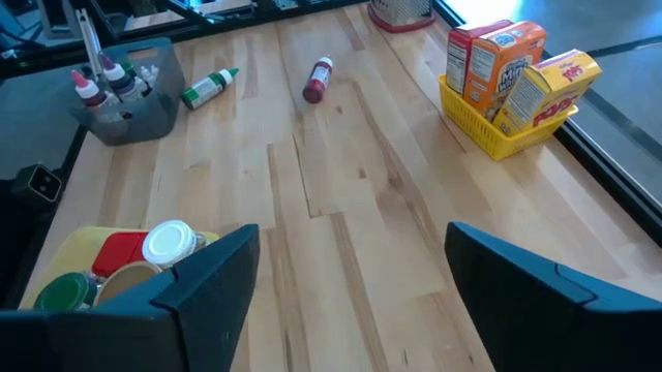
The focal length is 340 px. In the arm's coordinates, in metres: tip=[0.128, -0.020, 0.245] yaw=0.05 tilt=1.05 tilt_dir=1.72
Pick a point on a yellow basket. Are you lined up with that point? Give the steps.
Yellow basket: pixel (486, 128)
Going straight down, the gripper lands: below the image
Error right in the image: about 0.158 m
Error up in the image: about 0.274 m
Image right, in the arm's axes = (cos(yaw), sin(yaw)) = (cos(0.05), sin(0.05)) = (0.999, 0.050)
Image up, in the arm's axes = (-sin(yaw), cos(yaw)) = (-0.050, 0.999)
Move = error right * image right + error up * image up = 0.158 * (0.999, 0.050) + 0.274 * (-0.050, 0.999) = (0.144, 0.282) m
New position = tip + move = (0.128, -0.020) + (0.144, 0.282) = (0.272, 0.262) m
Length of the move = sqrt(0.144^2 + 0.282^2) = 0.317 m
Lined up (within 0.02 m)? 0.317 >= 0.02, so no
